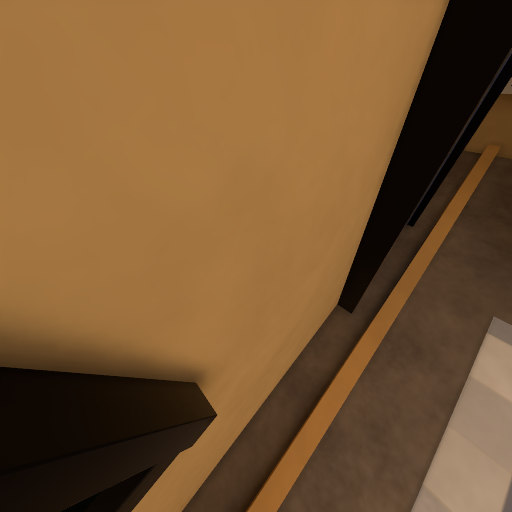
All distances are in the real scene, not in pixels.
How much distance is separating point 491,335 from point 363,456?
3.612 ft

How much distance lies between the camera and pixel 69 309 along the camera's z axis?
151 mm

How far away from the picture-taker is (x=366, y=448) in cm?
109.9

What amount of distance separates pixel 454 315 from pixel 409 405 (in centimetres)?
69.4

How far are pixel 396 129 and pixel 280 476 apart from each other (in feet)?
5.204

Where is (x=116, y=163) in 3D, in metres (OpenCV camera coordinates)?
(-0.090, -0.060, 0.128)

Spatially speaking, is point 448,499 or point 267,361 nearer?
point 267,361

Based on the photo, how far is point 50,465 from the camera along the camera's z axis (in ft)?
0.398

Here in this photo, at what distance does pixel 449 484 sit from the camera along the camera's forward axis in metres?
0.971

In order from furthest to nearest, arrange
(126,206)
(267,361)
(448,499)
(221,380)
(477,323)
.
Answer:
(477,323), (448,499), (267,361), (221,380), (126,206)

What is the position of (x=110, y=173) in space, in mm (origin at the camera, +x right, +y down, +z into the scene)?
(-94, -53, 128)

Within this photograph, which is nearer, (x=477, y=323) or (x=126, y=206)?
(x=126, y=206)

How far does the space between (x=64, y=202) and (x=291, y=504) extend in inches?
65.24

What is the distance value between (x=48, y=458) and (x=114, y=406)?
7.2cm

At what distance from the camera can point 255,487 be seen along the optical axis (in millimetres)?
1101

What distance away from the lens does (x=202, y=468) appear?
0.903 meters

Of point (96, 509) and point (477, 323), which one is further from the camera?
point (477, 323)

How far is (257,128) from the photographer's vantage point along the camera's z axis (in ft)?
0.631

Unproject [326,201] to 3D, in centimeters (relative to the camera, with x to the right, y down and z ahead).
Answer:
(14.3, -11.1, 40.2)

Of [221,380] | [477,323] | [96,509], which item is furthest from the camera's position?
[477,323]

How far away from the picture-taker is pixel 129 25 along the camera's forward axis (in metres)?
0.103

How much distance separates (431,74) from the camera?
1.380 feet

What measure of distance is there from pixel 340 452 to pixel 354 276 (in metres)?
0.992
